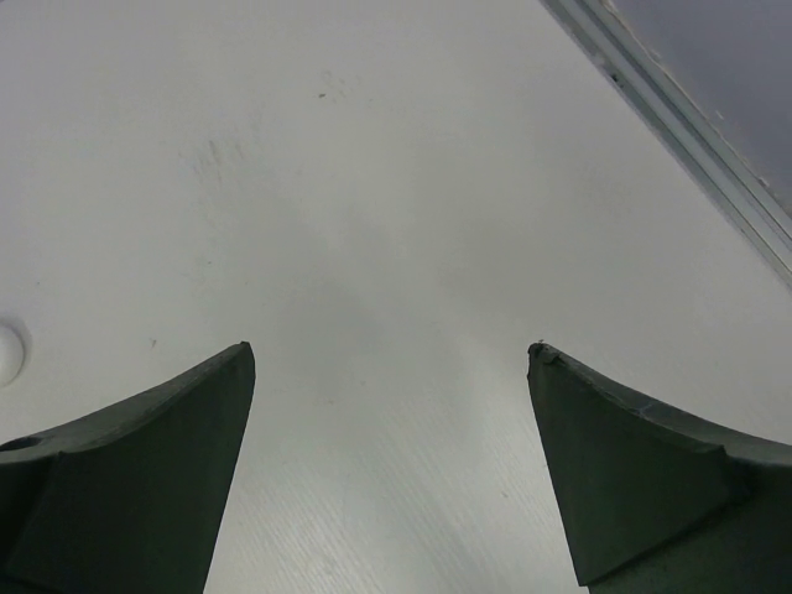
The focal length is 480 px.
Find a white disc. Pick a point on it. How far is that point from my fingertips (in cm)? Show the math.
Where the fingertips would meet: pixel (390, 353), depth ≈ 14.9 cm
White disc: pixel (12, 349), depth ≈ 34.5 cm
Ahead = object depth − fingertip depth = 34.5 − 14.9 = 19.6 cm
Right of the fingertips ≈ -27.5 cm
Down from the fingertips ≈ 2.0 cm
Total distance = √(ahead² + right² + down²) = √(19.6² + (-27.5)² + 2.0²) = 33.8 cm
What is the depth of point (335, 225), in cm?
35.4
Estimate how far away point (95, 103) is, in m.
0.39
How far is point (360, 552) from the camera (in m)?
0.32
